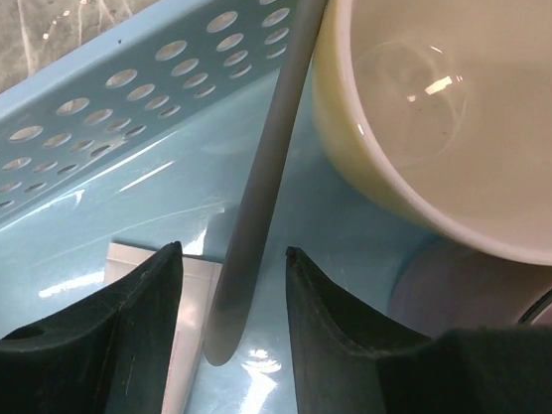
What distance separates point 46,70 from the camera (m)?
That's 0.097 m.

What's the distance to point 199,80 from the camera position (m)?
Roughly 0.144 m.

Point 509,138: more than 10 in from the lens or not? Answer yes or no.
no

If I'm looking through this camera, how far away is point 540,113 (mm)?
Close to 132 mm.

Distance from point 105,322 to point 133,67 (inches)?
Roughly 2.5 in.

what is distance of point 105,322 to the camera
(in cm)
Roughly 7.9 cm from the viewpoint.

